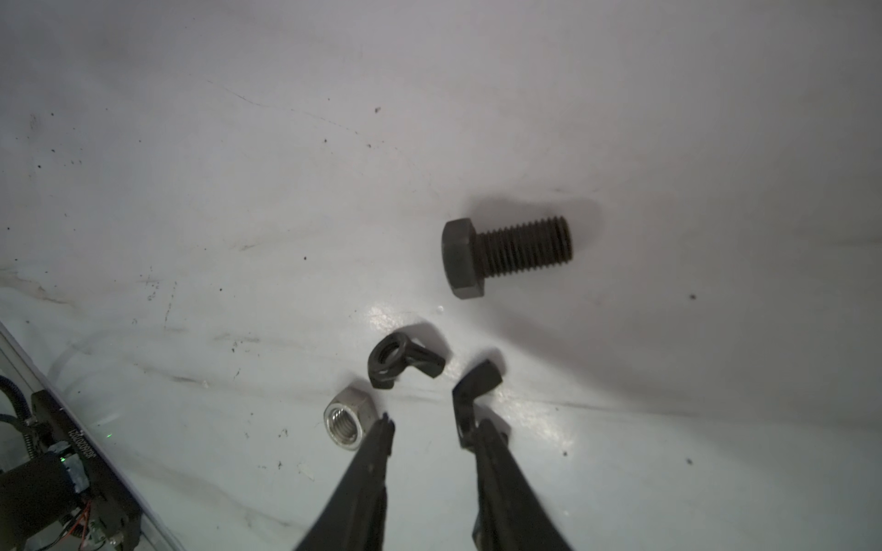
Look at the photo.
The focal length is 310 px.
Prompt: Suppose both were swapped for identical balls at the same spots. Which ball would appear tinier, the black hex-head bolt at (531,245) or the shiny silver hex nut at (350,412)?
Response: The shiny silver hex nut.

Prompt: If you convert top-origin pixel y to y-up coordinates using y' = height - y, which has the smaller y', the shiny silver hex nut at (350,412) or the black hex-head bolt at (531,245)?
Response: The shiny silver hex nut.

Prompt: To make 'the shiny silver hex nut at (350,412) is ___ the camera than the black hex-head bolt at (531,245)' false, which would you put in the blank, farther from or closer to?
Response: Closer to.

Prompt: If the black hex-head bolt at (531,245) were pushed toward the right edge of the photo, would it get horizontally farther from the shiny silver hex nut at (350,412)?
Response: Yes.

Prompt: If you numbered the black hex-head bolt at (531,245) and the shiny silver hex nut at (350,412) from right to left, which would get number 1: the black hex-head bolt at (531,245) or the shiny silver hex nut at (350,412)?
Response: The black hex-head bolt.

